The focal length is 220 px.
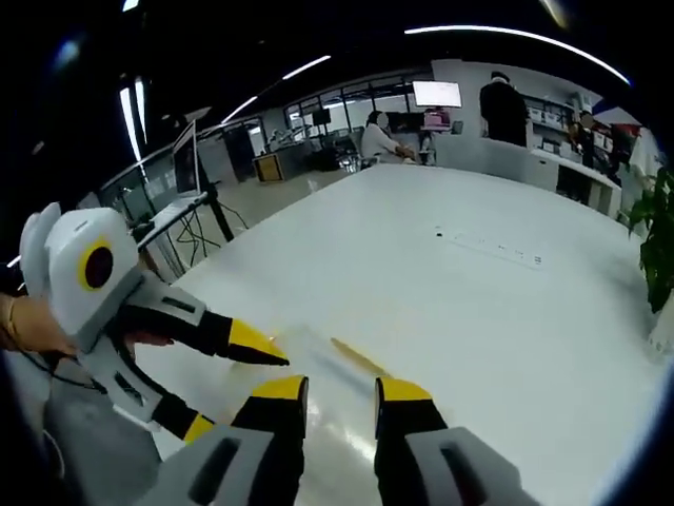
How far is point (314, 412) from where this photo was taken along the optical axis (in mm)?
187

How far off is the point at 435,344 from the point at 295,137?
16.276ft

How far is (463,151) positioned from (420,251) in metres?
0.695

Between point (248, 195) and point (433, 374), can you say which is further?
point (248, 195)

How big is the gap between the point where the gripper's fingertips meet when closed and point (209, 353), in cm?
11.0

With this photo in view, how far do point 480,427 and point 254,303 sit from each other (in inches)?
13.84

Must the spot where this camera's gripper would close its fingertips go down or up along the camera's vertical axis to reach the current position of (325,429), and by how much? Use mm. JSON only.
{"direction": "down", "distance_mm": 98}

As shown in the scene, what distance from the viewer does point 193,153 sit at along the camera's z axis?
47.4cm

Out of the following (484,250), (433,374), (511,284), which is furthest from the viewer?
(484,250)

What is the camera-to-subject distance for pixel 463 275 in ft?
0.981

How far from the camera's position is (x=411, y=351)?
22.5 centimetres

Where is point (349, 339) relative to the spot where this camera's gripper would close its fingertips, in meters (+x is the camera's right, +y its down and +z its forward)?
(0.001, 0.029, 0.127)

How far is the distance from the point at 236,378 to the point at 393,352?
7.57 inches

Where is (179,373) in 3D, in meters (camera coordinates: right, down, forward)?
(-0.236, 0.155, 0.238)

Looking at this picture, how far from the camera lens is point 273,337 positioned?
0.276 m

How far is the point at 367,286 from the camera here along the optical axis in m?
0.324

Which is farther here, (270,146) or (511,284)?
(270,146)

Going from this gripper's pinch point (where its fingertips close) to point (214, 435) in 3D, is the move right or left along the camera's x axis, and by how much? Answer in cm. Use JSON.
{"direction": "left", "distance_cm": 5.1}

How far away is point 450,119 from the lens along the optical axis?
1823mm

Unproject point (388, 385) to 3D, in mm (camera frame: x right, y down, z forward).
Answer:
(25, 57, 97)

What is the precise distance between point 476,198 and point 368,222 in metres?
0.342

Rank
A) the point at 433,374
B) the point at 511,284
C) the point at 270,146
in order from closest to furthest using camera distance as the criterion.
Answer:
the point at 433,374, the point at 511,284, the point at 270,146

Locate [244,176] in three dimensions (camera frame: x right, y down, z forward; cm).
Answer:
(-245.2, -242.8, 506.8)

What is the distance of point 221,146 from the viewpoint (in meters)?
4.426

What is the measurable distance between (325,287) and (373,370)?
6.20 inches

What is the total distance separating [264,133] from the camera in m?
4.854

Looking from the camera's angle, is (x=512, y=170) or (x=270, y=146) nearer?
(x=512, y=170)
